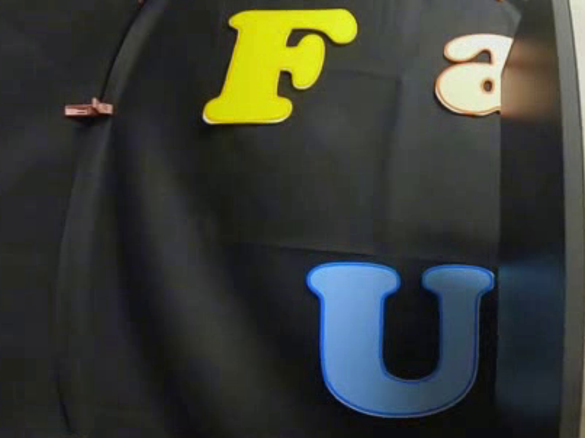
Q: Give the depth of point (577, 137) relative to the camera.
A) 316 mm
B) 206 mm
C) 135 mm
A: A
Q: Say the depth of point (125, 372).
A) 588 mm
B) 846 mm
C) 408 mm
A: B
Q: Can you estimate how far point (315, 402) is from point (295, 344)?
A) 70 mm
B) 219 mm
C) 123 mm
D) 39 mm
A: C
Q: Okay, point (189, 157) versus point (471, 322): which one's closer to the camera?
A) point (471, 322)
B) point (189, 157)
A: A
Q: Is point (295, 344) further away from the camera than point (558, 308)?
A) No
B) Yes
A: B
